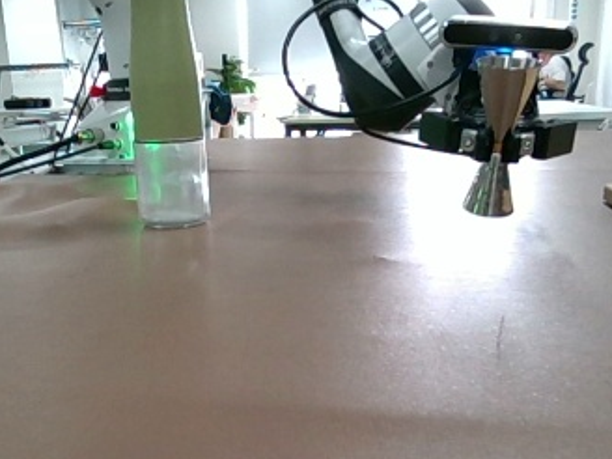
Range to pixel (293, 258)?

about 22.5 inches

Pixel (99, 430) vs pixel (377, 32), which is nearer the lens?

pixel (99, 430)

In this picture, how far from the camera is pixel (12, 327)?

about 16.1 inches

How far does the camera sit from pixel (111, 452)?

about 10.2 inches

